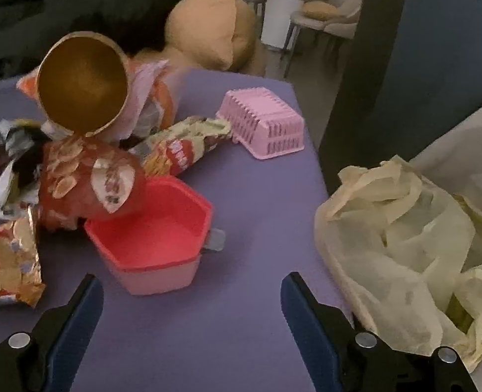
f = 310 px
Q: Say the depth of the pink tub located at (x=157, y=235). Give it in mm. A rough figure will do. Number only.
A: 181
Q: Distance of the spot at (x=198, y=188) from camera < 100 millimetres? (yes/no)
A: No.
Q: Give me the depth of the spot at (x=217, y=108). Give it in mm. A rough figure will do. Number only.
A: 339
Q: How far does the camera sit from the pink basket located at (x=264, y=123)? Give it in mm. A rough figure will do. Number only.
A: 258
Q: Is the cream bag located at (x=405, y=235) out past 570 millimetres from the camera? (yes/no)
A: No.
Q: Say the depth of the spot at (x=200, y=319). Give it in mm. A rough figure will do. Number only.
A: 151
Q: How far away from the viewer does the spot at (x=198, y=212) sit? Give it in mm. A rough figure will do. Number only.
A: 175
